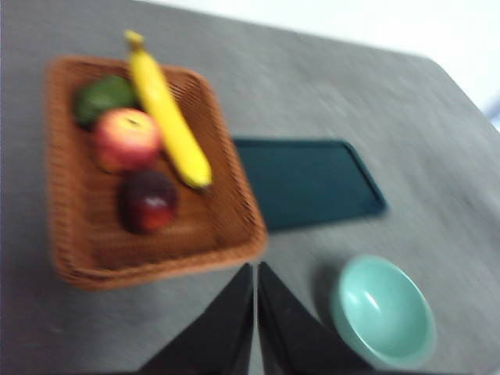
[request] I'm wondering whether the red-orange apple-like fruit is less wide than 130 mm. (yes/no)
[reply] yes
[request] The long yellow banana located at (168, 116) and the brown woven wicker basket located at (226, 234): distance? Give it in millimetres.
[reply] 159
